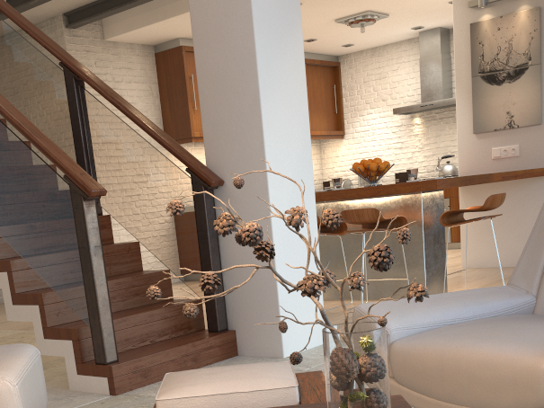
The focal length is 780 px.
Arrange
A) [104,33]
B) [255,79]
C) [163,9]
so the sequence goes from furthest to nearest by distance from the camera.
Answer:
1. [104,33]
2. [163,9]
3. [255,79]

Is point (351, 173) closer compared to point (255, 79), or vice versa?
point (255, 79)

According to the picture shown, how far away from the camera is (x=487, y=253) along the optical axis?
815 cm

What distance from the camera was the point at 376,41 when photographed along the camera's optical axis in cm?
1155

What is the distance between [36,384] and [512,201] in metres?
6.36

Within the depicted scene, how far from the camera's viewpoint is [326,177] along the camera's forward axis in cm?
1256

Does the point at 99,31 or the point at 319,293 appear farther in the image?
the point at 99,31

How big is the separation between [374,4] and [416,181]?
3516 mm

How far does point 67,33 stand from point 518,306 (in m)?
7.15

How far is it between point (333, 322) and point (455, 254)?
4632 mm

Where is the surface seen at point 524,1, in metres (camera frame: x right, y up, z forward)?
(2.27, 1.76, 7.89)

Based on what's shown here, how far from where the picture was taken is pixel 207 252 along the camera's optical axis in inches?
185

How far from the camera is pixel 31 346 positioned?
2.58 meters

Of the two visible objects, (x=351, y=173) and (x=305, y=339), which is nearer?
(x=305, y=339)

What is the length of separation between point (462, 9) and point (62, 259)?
5429 mm

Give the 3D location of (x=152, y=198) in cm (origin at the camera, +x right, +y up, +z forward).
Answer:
(-74, 3, 499)

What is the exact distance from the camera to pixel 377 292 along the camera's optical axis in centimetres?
653

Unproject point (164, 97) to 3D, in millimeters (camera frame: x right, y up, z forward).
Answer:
(-1302, 1238, 9908)

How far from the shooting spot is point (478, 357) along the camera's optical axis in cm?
227

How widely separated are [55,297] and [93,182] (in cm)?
75

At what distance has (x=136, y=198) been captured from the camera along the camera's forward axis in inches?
200

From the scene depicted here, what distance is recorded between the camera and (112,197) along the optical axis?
521 centimetres

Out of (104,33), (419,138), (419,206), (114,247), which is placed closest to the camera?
(114,247)
